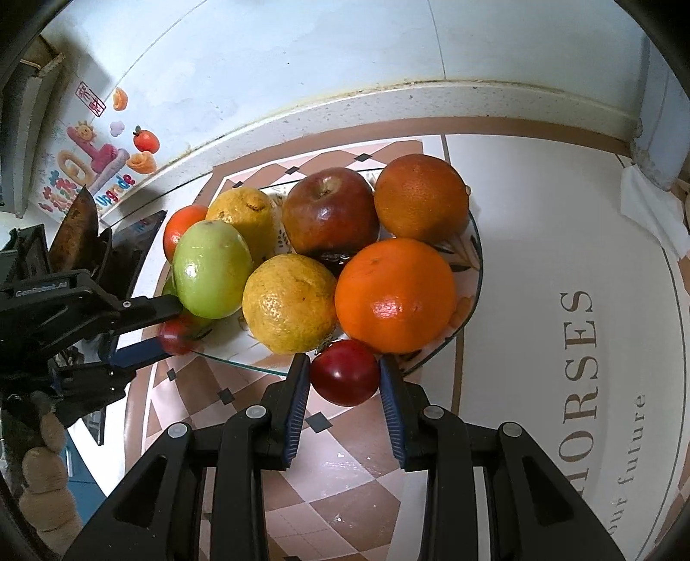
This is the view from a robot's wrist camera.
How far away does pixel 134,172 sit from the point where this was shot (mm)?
Approximately 365mm

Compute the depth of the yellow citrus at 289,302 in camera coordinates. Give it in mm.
Approximately 133mm

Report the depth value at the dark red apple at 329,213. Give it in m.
Approximately 0.144m

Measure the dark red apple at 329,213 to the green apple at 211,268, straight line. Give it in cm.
Approximately 7.3cm

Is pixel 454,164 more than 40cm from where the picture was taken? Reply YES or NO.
NO

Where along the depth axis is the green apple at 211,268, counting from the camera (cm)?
Approximately 13.7cm

